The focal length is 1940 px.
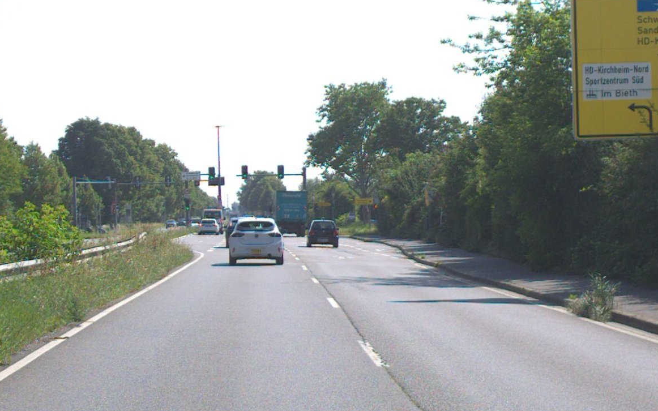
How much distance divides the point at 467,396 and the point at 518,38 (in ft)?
121

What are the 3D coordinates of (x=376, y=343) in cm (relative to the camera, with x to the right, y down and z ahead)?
(55, 159, 2242)

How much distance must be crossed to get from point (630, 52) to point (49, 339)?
815 inches

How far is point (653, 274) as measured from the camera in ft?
121

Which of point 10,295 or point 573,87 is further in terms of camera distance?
point 573,87

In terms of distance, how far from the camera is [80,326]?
25.1 m

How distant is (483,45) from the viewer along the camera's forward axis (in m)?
54.2

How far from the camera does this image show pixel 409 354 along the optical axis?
822 inches

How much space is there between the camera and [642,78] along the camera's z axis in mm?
40012

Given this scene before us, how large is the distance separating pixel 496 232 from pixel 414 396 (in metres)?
57.9

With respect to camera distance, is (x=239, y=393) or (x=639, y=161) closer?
(x=239, y=393)

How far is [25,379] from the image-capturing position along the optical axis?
57.5 ft

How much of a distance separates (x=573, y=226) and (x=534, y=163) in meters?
1.90

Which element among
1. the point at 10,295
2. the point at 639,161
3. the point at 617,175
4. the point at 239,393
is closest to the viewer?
the point at 239,393

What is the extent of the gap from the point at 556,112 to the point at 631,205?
22.3ft

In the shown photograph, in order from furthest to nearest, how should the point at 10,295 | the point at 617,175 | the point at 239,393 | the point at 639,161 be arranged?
1. the point at 617,175
2. the point at 639,161
3. the point at 10,295
4. the point at 239,393

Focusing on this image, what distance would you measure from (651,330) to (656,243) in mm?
12651

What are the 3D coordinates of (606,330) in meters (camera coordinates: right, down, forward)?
(3.68, 1.65, 25.81)

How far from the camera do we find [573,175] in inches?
1968

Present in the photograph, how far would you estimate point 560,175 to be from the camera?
165 feet

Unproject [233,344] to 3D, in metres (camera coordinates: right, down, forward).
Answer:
(-1.10, 1.59, 22.28)

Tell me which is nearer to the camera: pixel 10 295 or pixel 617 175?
pixel 10 295

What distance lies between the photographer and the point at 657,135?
40.1 m
